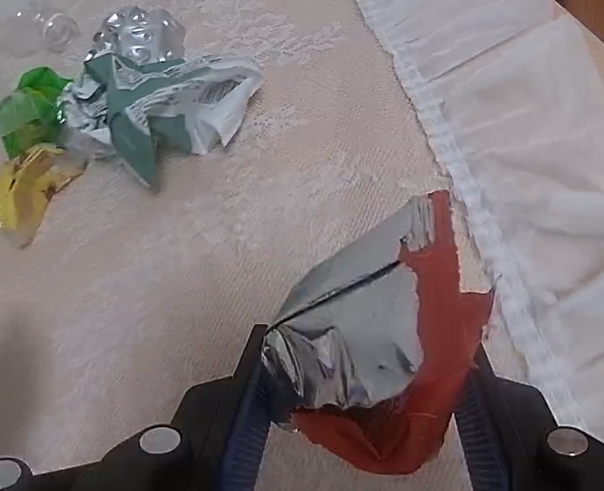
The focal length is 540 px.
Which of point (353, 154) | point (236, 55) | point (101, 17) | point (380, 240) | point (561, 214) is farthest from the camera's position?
point (101, 17)

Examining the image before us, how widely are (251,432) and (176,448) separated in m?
0.02

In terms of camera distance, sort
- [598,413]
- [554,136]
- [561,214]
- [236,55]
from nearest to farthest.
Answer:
[598,413], [561,214], [554,136], [236,55]

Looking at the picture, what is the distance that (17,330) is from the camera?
27.9 cm

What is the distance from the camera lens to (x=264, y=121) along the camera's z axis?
0.966 ft

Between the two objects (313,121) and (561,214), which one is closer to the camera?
(561,214)

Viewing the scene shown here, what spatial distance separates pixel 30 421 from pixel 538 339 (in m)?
0.25

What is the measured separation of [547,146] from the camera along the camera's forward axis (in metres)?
0.22

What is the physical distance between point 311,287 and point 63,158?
9.97 inches

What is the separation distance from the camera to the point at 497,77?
0.24m

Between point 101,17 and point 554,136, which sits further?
point 101,17

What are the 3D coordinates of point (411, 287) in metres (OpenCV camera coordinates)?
(0.022, 0.009, 0.107)

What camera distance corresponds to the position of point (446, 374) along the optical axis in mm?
98

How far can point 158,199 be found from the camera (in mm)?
290

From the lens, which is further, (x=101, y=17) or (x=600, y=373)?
(x=101, y=17)

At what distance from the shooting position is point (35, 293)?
28.7 cm

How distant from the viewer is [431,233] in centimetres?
11.6

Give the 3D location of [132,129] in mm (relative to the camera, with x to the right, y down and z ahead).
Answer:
(-84, -55, 251)

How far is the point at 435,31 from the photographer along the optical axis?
278mm

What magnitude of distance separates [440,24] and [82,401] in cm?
27.7

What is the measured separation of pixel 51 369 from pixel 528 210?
9.65 inches

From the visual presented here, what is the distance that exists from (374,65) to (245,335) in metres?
0.16

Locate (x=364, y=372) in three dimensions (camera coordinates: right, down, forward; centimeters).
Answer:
(1.2, 2.5, 10.3)
